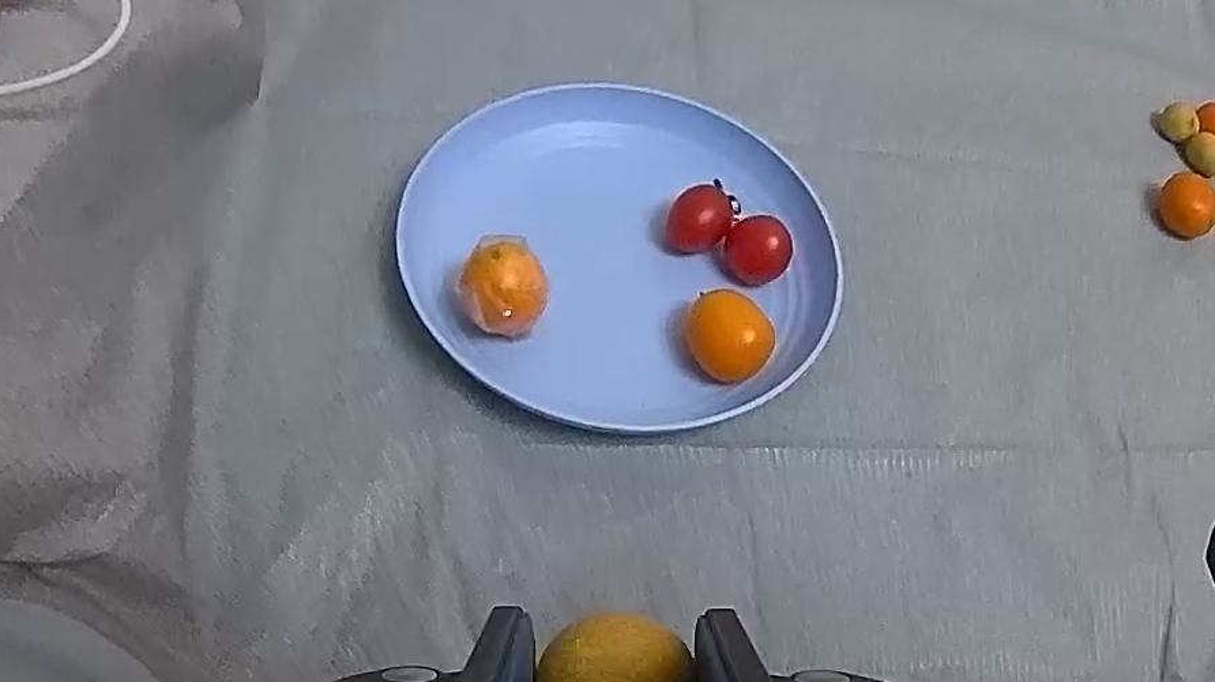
Q1. When resizing the outline of the blue plate @ <568, 168> to match the orange fruit @ <728, 334>, would a scale factor below 1 be an error?
A1. no

Q2. Is the arm less likely to bump nearby things while moving the blue plate @ <568, 168> than while moving the orange fruit @ <728, 334>?
A2. no

Q3. If a depth cutoff kept only the closer of the round yellow-brown fruit @ <614, 678> and the orange fruit @ <728, 334>, would the round yellow-brown fruit @ <614, 678> be kept?
A3. yes

